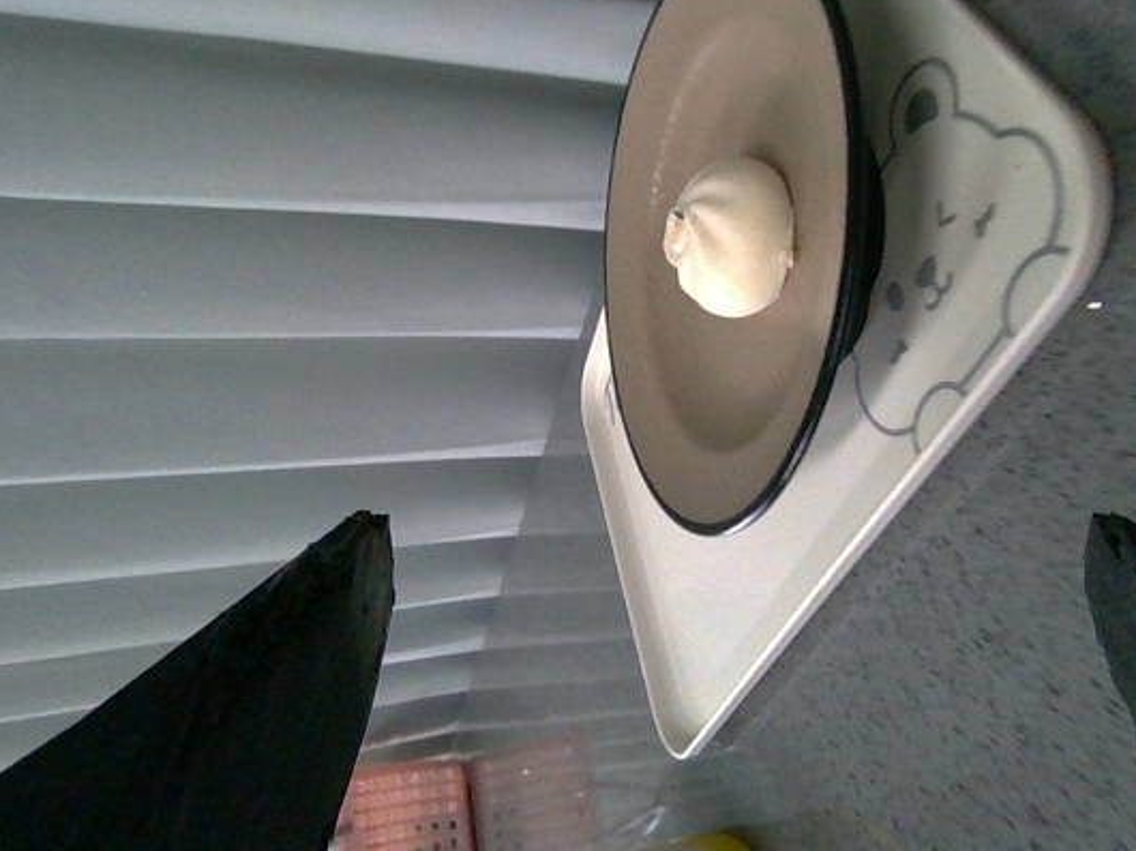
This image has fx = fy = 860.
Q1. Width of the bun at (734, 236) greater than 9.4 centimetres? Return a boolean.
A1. False

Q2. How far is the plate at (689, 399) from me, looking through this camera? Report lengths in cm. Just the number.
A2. 37.3

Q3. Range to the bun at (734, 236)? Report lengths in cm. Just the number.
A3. 30.4

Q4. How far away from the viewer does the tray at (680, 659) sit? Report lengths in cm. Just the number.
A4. 45.3

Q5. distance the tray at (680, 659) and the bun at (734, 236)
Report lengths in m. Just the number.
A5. 0.254

